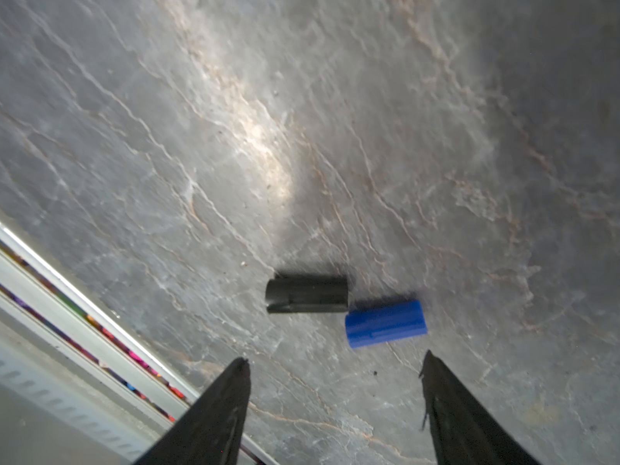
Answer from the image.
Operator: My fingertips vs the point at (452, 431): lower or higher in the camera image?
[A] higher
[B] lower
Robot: A
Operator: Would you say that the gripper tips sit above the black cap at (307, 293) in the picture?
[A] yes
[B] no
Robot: B
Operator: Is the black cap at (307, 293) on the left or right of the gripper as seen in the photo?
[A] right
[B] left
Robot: B
